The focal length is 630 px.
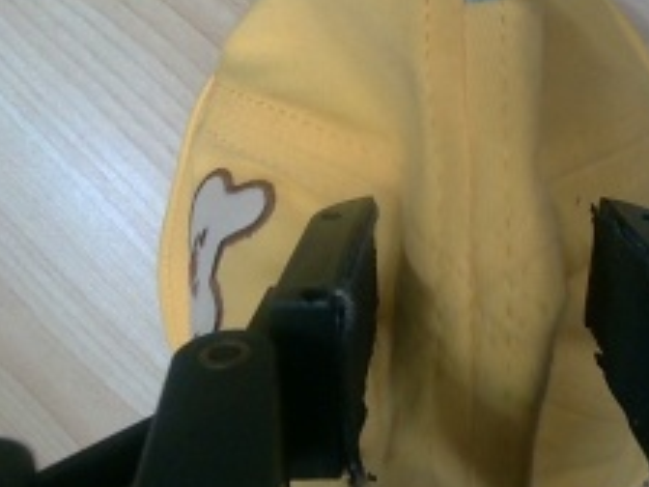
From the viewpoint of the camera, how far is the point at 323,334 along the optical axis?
74mm

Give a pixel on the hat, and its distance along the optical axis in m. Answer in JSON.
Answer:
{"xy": [462, 137], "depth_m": 0.082}

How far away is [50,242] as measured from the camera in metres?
0.232

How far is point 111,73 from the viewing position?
0.745 ft

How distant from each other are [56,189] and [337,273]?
0.179m

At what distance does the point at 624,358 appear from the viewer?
0.084 metres

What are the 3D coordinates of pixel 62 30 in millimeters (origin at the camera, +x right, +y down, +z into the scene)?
(-89, -74, 229)

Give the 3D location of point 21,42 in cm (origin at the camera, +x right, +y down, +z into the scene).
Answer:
(-10.3, -7.0, 23.2)

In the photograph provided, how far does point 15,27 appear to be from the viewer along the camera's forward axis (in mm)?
232

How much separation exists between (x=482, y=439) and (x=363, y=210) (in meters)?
0.038

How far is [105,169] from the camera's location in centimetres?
22.8

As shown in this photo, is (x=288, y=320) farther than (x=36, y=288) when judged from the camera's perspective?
No

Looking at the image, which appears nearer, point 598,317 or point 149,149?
point 598,317

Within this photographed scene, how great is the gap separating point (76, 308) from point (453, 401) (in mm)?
179

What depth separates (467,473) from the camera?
0.083 m

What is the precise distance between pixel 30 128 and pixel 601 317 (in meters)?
0.206

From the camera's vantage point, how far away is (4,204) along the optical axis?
0.234 metres

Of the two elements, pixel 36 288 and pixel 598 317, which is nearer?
pixel 598 317
